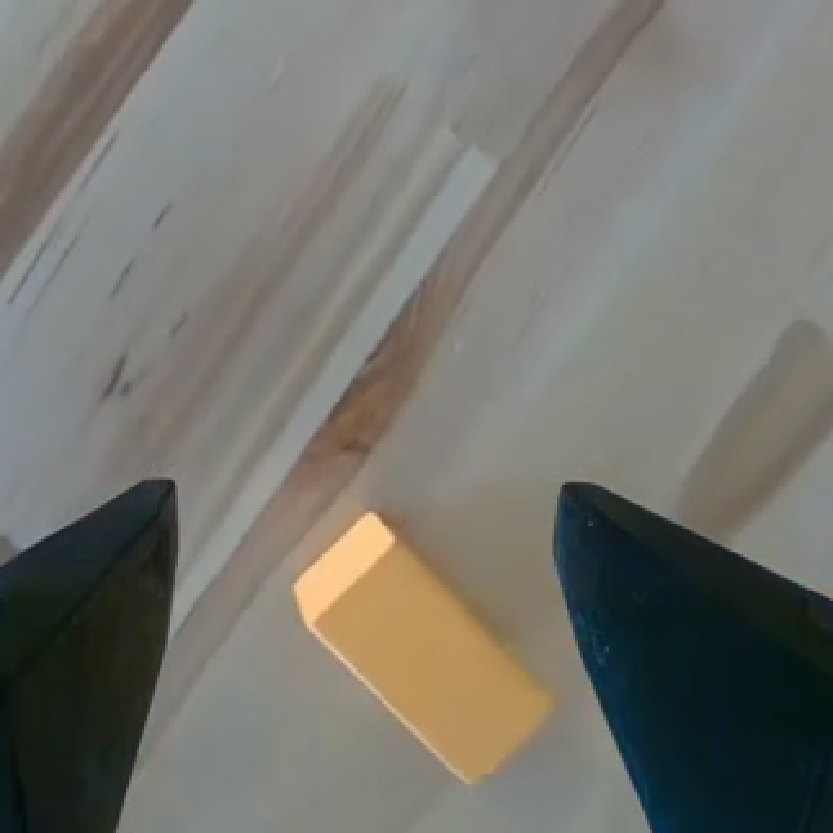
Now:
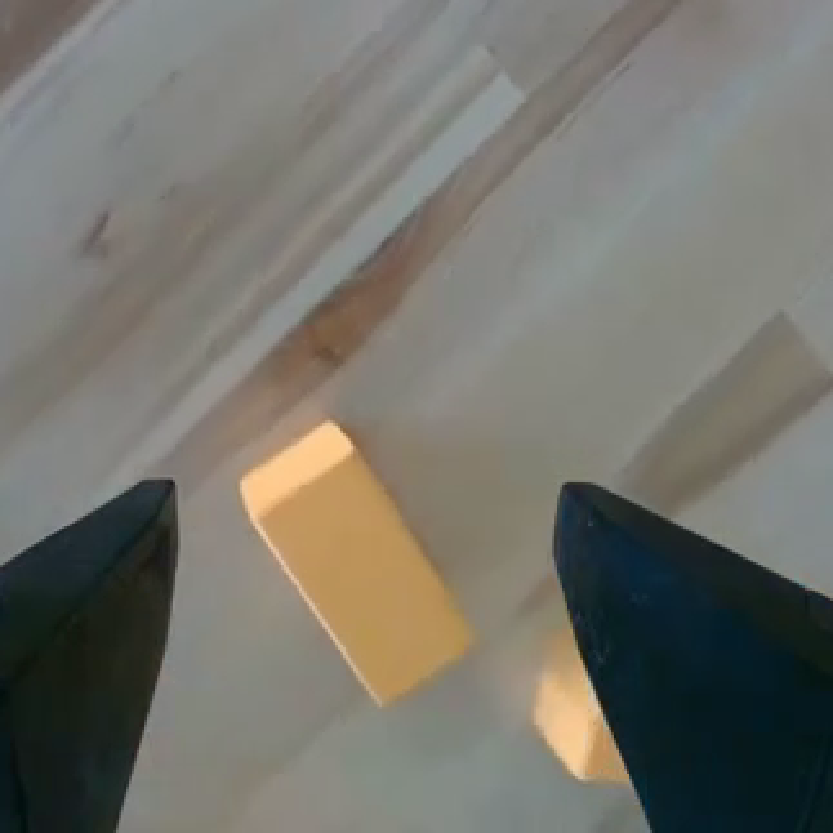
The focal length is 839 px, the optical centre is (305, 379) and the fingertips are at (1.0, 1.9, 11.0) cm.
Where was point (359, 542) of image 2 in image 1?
[418, 630]
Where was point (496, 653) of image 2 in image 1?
[576, 715]
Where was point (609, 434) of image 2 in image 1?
[650, 467]
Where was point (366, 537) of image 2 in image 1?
[424, 623]
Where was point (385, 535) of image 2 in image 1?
[440, 619]
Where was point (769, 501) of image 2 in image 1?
[823, 512]
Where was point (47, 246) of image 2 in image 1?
[73, 397]
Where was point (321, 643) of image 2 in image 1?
[397, 733]
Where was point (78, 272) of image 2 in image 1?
[106, 415]
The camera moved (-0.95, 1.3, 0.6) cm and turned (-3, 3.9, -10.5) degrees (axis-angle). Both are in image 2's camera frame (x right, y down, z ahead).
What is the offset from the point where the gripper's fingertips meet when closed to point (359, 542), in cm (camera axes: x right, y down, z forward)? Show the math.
Match in image 1: (418, 630)
Lens distortion: small
With the camera's turn undone = (418, 630) rotated by (3, -3.9, 10.5) degrees = (317, 593)
Parallax in y = 593 - 542 = 51 px
Pixels from centre = 593 - 379 = 214 px
Depth = (focal length × move down - pixels from centre × move ahead) / parallax = (839 × 1.3 - 214 × 0.6) / 51 = (1090.7 - 128.4) / 51 = 962.3 / 51 = 18.9 cm
Right of the camera = (x - centre x) × depth / focal length = (359 - 305) × 18.9 / 839 = 1.2 cm
Down from the camera = (y - centre y) × depth / focal length = (542 - 379) × 18.9 / 839 = 3.7 cm
Offset = (right, down, depth) - fingertips = (1.2, 3.7, 18.9) - (1.0, 1.9, 11.0) = (0.2, 1.8, 7.9) cm
Between the fingers? no
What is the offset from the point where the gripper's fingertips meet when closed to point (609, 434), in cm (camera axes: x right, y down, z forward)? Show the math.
Match in image 1: (650, 467)
Lens distortion: small
With the camera's turn undone = (650, 467) rotated by (3, -3.9, 10.5) degrees = (566, 476)
Parallax in x = 566 - 609 = -43 px
Pixels from centre = 566 - 305 = 261 px
Depth = (focal length × move right - pixels from centre × move ahead) / parallax = (839 × (-0.95) - 261 × 0.6) / (-43) = (-797.05 - 156.6) / (-43) = -953.65 / (-43) = 22.2 cm
Right of the camera = (x - centre x) × depth / focal length = (609 - 305) × 22.2 / 839 = 8.0 cm
Down from the camera = (y - centre y) × depth / focal length = (434 - 379) × 22.2 / 839 = 1.5 cm
Offset = (right, down, depth) - fingertips = (8.0, 1.5, 22.2) - (1.0, 1.9, 11.0) = (7.0, -0.4, 11.2) cm
Between the fingers? no
